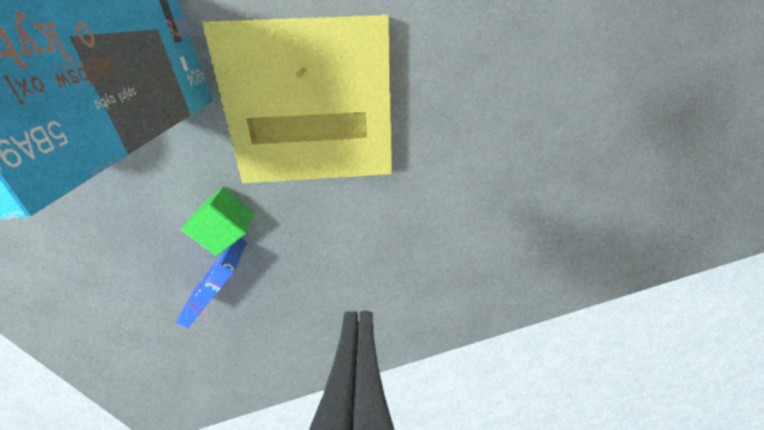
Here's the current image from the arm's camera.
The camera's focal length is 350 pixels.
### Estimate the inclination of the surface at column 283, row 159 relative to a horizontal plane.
0 degrees

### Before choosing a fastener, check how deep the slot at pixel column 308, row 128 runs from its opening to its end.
1.6cm

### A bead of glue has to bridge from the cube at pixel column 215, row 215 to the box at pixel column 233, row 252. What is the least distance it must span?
0.5cm

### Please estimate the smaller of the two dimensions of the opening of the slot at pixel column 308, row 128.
2.2cm

